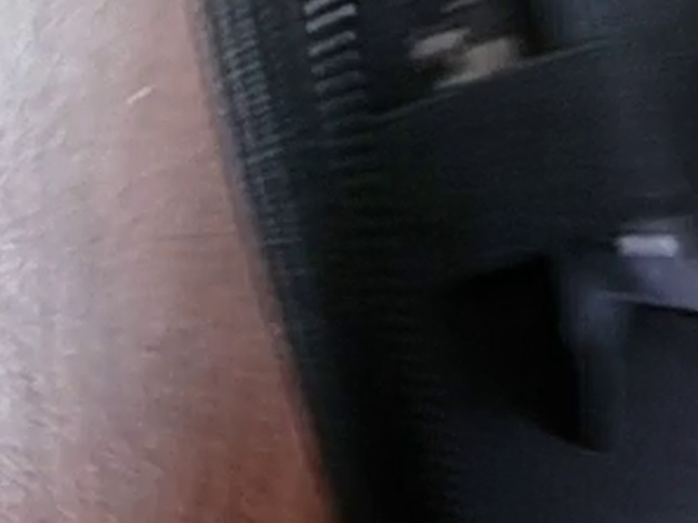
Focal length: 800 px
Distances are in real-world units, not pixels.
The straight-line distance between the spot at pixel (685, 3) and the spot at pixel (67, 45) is 8.3 centimeters.
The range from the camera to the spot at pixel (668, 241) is 10.8 centimeters.
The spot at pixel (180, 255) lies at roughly 10.0 centimeters from the camera.
